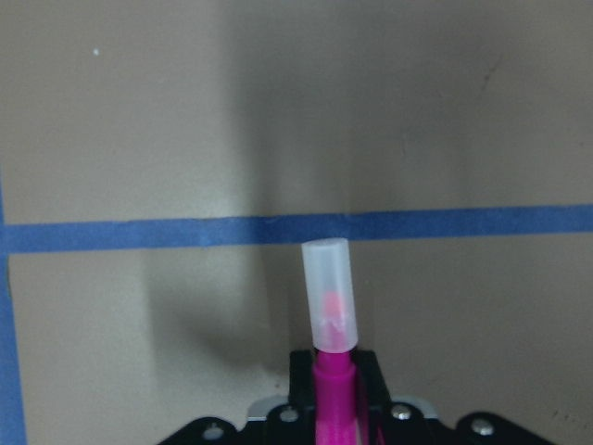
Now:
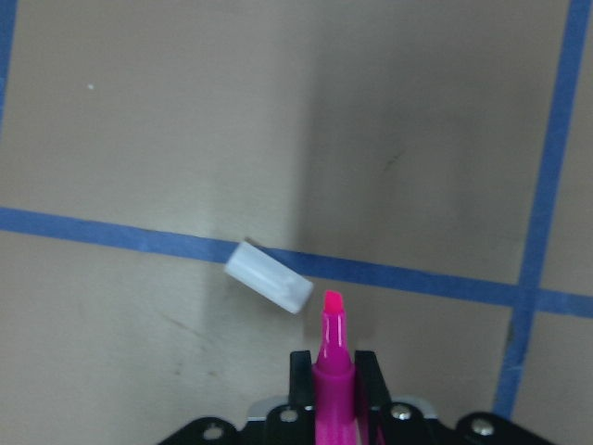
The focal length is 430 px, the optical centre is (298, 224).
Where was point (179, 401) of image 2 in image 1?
hidden
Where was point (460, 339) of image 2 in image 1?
out of view
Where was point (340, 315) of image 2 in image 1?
moved
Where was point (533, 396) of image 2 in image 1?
out of view
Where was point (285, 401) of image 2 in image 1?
on the gripper
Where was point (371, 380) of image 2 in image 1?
on the gripper
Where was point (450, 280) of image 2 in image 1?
out of view
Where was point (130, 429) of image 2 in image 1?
out of view
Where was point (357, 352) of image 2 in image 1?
on the gripper
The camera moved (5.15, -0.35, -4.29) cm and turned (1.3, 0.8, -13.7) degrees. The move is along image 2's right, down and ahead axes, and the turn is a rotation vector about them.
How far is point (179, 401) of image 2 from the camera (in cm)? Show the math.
Match in image 1: hidden, so can't triangulate
Depth by eye ≈ 19.8 cm
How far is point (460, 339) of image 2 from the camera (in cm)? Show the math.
Match in image 1: out of view, so can't triangulate
Depth by eye ≈ 20.0 cm
